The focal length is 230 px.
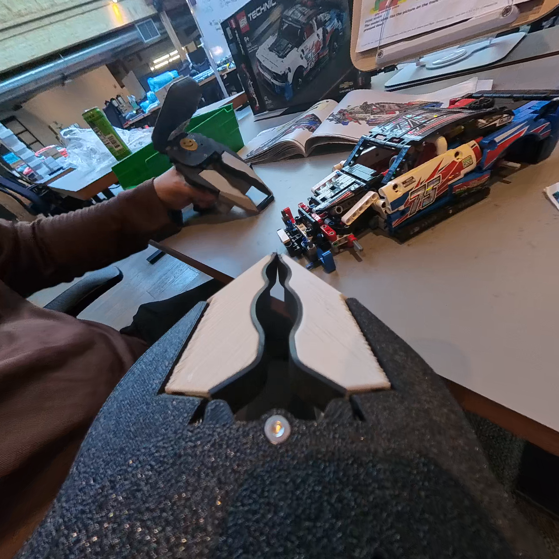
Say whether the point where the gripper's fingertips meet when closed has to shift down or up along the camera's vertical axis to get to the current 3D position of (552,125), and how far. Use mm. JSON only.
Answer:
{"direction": "up", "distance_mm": 126}

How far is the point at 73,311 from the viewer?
42.1 cm

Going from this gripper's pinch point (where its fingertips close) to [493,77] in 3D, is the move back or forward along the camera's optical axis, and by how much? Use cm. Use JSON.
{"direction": "forward", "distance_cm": 24.4}

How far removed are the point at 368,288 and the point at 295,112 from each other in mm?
732

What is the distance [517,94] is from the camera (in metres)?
0.24

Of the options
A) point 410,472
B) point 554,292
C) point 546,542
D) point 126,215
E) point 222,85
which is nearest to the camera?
point 410,472

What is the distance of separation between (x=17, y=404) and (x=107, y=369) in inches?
2.87

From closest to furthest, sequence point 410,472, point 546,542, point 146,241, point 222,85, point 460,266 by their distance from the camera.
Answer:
point 410,472 → point 460,266 → point 146,241 → point 546,542 → point 222,85

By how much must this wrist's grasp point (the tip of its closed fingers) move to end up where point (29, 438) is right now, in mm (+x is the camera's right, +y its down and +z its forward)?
(-203, 143, 38)

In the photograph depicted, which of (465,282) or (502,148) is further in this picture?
(502,148)

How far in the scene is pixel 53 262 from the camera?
377mm

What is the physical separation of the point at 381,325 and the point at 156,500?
0.250ft

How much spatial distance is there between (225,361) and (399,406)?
0.161 feet

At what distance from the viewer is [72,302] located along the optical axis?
0.42 m

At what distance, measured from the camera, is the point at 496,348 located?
0.473ft

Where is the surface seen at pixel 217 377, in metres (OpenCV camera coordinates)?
(-0.017, 0.028, 0.067)

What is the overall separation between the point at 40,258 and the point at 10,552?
13.90 inches

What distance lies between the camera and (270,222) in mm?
341

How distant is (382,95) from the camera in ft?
1.52

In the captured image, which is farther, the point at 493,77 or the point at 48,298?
the point at 48,298

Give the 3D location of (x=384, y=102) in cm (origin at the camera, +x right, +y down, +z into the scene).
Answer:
(20.1, -33.8, 44.8)

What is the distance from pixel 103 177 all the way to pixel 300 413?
0.86m

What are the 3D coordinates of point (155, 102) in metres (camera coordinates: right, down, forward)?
(-1.821, -2.614, 3.455)

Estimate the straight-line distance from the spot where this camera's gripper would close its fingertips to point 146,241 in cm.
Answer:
37.1

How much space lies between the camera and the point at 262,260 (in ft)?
0.41

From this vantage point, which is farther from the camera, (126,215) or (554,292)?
(126,215)

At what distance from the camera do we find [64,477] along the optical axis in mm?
201
